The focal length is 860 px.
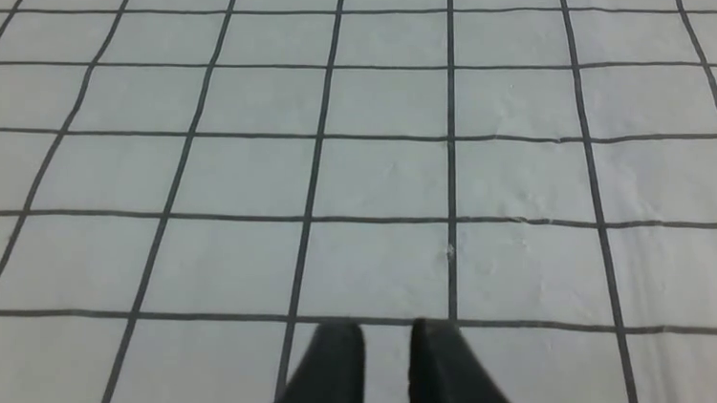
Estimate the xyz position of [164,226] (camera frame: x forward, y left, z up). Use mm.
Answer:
(292, 65, -8)

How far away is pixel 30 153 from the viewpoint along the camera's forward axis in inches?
12.53

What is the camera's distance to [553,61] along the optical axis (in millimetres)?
341

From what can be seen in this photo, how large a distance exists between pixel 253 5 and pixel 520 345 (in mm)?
202

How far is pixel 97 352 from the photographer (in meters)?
0.26

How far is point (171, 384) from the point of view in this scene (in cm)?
25.1

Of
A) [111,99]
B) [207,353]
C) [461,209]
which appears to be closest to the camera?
[207,353]

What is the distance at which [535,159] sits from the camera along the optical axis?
305 millimetres

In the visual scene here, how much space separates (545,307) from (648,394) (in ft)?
0.12

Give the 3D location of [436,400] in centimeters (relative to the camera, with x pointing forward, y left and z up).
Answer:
(9.9, -0.9, -2.3)

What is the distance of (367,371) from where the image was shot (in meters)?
0.25

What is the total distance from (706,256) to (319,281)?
0.397 feet

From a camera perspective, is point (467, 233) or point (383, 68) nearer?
point (467, 233)

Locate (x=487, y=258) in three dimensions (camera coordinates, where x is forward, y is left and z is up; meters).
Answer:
(0.275, -0.041, -0.018)

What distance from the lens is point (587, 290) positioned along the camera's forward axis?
0.27 metres

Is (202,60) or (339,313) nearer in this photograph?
(339,313)

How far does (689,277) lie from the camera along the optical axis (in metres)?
0.27

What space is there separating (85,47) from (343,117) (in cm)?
12.1

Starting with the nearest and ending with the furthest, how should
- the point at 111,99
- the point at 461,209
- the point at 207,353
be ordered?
the point at 207,353 → the point at 461,209 → the point at 111,99

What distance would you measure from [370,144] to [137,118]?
91 millimetres

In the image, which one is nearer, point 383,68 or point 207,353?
point 207,353

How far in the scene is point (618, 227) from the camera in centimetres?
28.2
